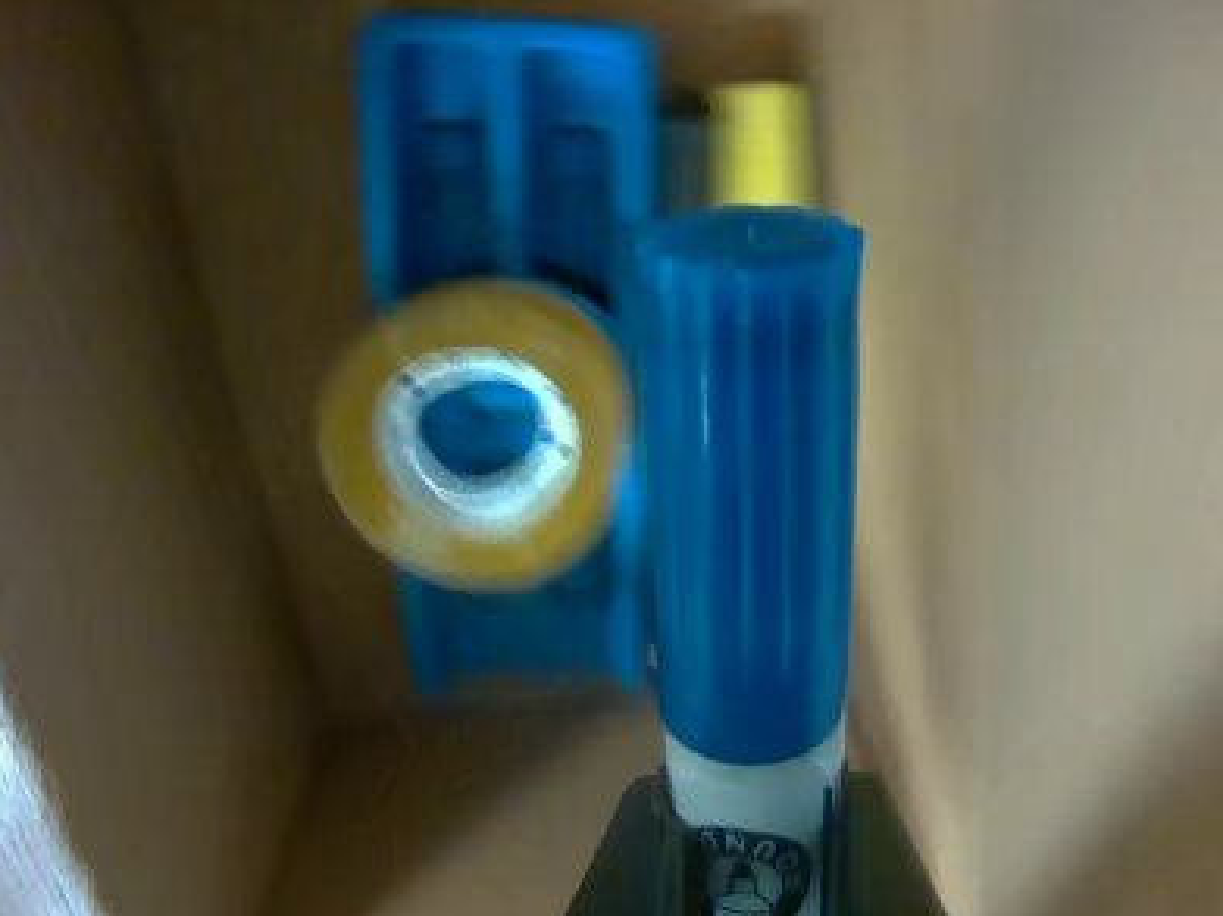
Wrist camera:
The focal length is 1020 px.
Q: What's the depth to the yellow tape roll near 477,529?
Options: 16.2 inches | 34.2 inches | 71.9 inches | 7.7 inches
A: 7.7 inches
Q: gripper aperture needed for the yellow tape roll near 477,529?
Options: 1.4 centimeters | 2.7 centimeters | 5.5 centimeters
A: 5.5 centimeters
